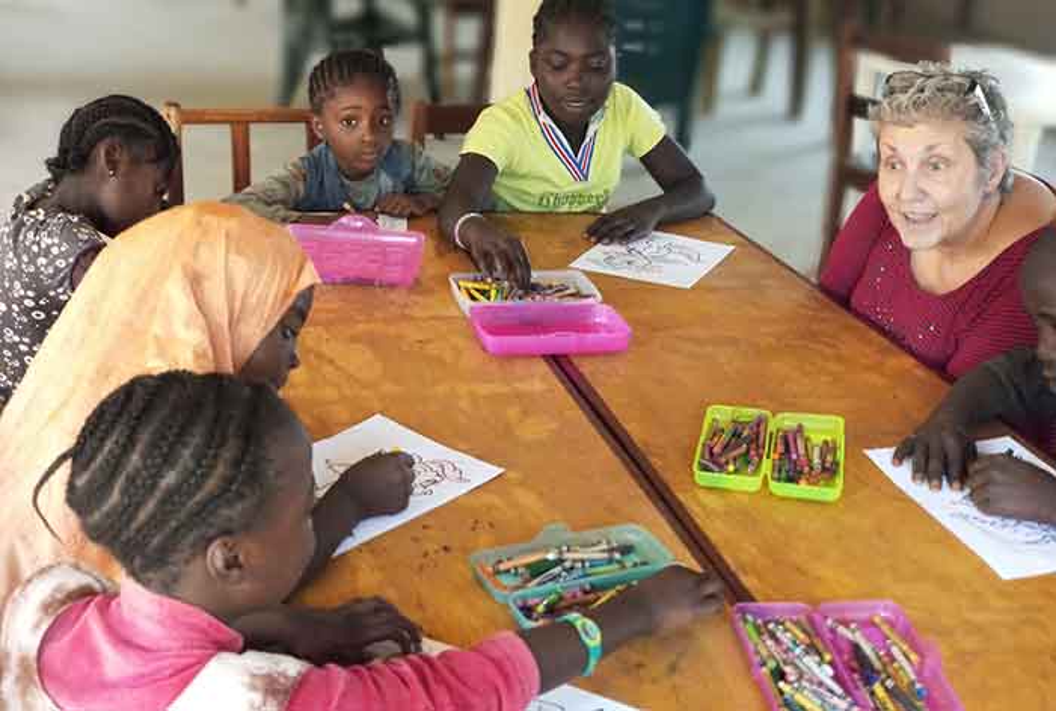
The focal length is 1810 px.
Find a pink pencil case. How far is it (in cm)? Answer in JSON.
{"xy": [549, 328], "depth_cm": 241.0}
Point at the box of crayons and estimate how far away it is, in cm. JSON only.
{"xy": [567, 569], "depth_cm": 182.1}
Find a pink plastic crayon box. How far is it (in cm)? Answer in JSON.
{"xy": [361, 251], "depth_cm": 253.3}
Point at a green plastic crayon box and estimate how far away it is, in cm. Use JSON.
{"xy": [558, 536], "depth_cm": 188.6}
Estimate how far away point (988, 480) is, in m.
1.981
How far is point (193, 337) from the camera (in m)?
1.833
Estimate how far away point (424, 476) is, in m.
2.014
